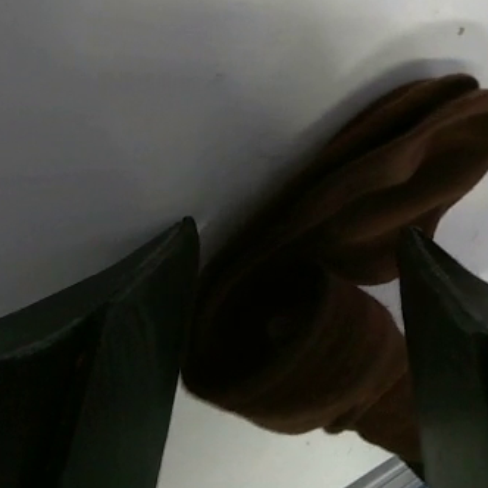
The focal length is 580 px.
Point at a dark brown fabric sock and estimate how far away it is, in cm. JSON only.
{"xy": [294, 349], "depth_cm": 15.1}
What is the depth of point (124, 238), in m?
0.140
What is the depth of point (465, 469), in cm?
7.9
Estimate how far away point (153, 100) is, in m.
0.125
